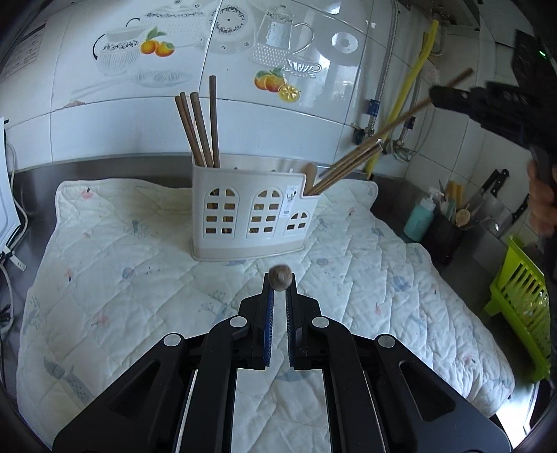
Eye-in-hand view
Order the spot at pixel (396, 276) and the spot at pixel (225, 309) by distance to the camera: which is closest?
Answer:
spot at pixel (225, 309)
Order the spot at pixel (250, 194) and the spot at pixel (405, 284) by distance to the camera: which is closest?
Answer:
spot at pixel (250, 194)
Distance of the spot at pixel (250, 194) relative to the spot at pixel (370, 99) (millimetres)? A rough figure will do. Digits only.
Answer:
417
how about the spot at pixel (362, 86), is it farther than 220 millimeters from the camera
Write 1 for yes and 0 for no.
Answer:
1
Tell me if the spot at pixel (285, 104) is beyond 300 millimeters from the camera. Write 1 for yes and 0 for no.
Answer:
1
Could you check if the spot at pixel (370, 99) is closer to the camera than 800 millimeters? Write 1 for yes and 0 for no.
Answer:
1
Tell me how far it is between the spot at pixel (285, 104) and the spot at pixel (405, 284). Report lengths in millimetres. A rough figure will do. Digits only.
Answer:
421
